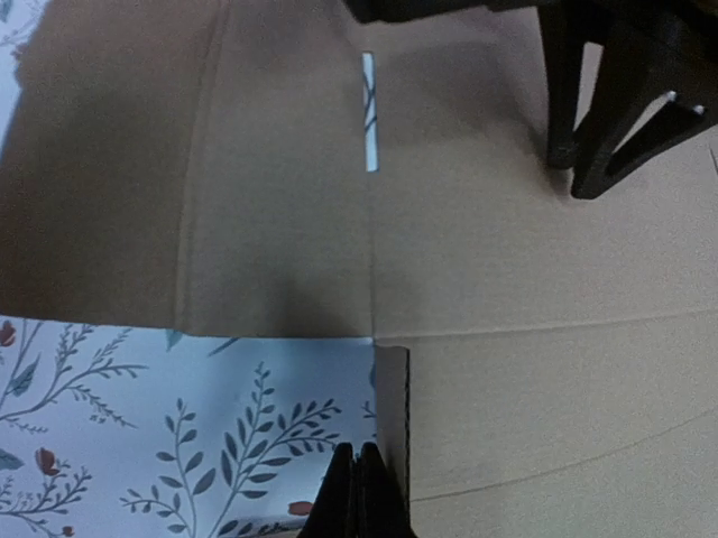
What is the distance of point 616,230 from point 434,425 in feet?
0.408

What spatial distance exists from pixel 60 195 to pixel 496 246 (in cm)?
17.6

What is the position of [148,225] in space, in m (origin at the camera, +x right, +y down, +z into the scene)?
(-0.075, -0.013, 0.124)

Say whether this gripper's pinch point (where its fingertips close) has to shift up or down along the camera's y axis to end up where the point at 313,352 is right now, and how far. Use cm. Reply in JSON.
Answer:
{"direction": "up", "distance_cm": 2.3}

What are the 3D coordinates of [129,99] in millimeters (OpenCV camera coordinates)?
(-95, -69, 132)

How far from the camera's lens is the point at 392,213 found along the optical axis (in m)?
0.138

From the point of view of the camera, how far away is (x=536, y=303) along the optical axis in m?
0.140

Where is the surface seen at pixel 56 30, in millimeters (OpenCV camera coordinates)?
(-158, -123, 133)

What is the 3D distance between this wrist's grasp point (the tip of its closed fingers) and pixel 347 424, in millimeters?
30

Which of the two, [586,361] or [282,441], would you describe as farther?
[586,361]

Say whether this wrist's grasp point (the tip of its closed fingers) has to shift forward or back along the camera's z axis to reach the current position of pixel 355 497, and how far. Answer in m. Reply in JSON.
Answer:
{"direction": "back", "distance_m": 0.020}

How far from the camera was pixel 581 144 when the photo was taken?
0.119 meters

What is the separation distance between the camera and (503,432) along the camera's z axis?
129 millimetres

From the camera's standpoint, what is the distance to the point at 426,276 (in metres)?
0.136

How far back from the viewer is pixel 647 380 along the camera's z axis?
142 millimetres

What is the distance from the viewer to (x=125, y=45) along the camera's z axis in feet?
0.447

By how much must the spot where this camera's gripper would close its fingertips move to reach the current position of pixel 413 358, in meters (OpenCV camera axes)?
(0.020, -0.019, 0.037)

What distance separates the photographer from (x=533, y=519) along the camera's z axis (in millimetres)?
123

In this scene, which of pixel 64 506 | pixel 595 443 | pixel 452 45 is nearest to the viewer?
pixel 64 506

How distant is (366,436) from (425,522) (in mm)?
43

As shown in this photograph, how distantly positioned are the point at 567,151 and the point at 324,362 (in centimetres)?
13.2

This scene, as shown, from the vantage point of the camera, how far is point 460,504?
0.121 m

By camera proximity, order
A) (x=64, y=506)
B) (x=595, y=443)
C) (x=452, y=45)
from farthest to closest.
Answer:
(x=452, y=45), (x=595, y=443), (x=64, y=506)

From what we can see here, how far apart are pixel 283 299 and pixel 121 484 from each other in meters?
0.094

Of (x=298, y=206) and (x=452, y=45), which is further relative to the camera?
(x=452, y=45)

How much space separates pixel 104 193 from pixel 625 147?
205 millimetres
